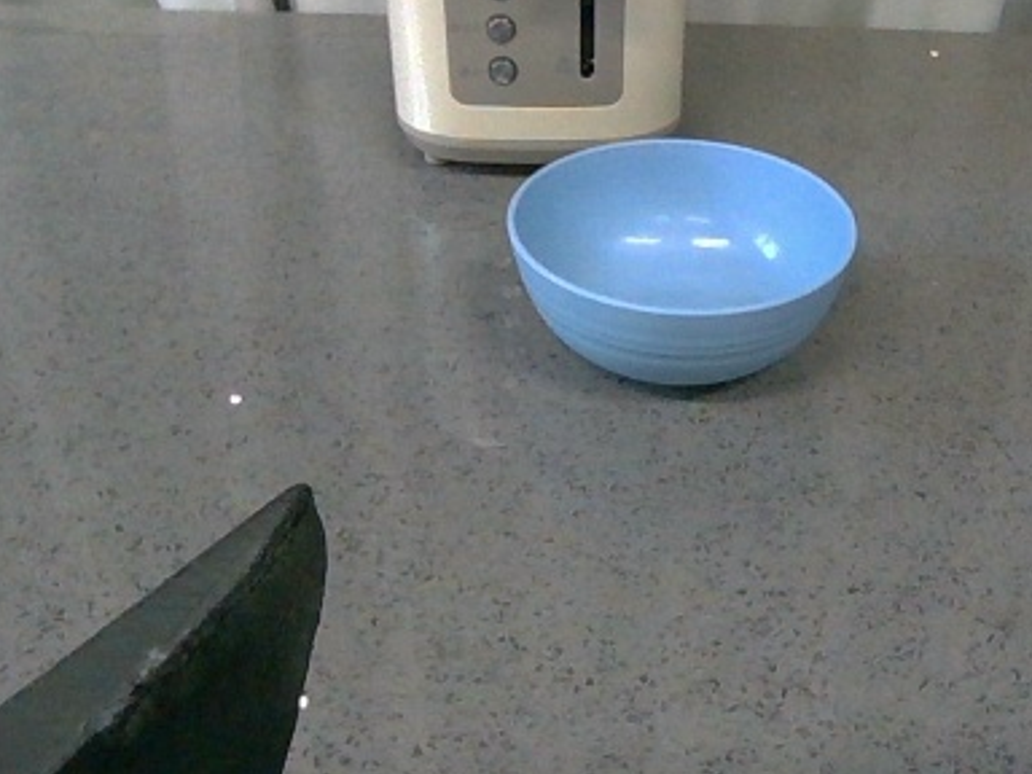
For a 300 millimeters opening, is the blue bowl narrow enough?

yes

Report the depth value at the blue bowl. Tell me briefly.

Depth: 478 millimeters.

